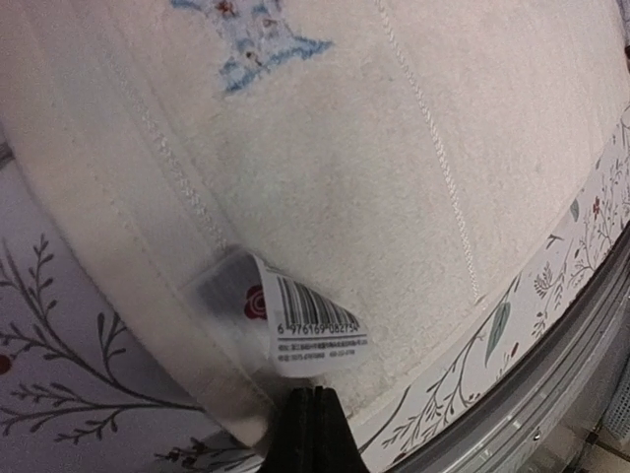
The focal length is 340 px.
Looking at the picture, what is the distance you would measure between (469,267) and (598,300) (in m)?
0.247

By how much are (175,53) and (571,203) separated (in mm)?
213

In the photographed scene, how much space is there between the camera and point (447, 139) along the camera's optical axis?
0.108 m

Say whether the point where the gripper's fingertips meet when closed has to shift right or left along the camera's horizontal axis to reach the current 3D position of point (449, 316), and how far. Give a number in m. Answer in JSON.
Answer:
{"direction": "right", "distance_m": 0.053}

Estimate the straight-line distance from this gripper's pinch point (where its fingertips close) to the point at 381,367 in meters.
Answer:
0.028

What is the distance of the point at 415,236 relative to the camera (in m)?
0.107

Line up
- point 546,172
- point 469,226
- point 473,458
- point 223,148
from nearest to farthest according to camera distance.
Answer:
point 223,148
point 469,226
point 546,172
point 473,458

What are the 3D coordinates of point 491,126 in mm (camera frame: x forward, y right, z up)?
(119, 73, 43)

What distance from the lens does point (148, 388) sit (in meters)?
0.074

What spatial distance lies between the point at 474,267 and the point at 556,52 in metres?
0.146

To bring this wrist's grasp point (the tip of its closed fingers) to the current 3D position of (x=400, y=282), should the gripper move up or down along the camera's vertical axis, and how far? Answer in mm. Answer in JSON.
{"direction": "up", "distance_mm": 35}

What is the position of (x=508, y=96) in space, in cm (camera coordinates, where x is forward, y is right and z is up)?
(12.3, 8.7, 6.0)

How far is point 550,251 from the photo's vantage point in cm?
15.5

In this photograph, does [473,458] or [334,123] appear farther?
[473,458]

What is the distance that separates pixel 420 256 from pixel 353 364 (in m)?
0.042

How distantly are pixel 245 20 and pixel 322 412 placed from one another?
10.2 centimetres

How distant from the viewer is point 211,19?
2.66 inches

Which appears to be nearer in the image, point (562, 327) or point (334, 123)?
point (334, 123)

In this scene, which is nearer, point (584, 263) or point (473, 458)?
point (473, 458)

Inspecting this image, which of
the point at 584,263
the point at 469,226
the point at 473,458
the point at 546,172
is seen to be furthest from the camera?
the point at 584,263

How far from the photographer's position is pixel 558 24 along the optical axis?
14.3 cm

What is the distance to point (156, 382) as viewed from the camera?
7.5cm

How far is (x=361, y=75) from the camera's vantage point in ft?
0.294

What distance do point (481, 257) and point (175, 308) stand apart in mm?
114

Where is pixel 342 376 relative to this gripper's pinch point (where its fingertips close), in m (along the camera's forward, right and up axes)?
(0.007, 0.009, 0.006)

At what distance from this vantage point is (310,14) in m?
0.079

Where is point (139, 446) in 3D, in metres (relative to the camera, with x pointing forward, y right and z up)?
(0.074, -0.050, -0.062)
